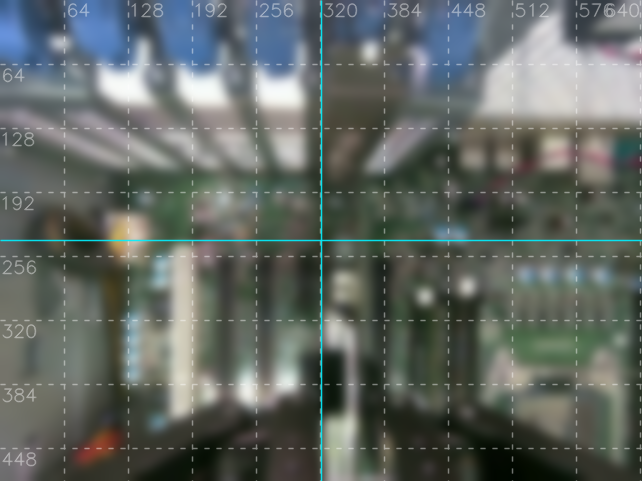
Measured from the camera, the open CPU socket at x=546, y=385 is 21.2 centimetres away.
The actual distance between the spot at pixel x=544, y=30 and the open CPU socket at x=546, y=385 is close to 18.3 centimetres.
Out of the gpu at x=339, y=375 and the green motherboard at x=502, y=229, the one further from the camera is the green motherboard.
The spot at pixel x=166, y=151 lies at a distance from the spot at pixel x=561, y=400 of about 23.7 centimetres.
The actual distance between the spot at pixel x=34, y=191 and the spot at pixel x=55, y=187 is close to 1.2 centimetres.
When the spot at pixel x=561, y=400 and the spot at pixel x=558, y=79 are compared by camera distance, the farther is the spot at pixel x=561, y=400.
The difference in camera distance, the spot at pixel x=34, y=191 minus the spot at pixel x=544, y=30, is 4.4 centimetres.
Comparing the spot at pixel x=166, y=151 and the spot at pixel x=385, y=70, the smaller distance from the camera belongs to the spot at pixel x=385, y=70.
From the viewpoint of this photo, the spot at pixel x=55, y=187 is 16.1 centimetres away.
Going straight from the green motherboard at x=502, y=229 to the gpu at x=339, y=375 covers 13.8 centimetres.
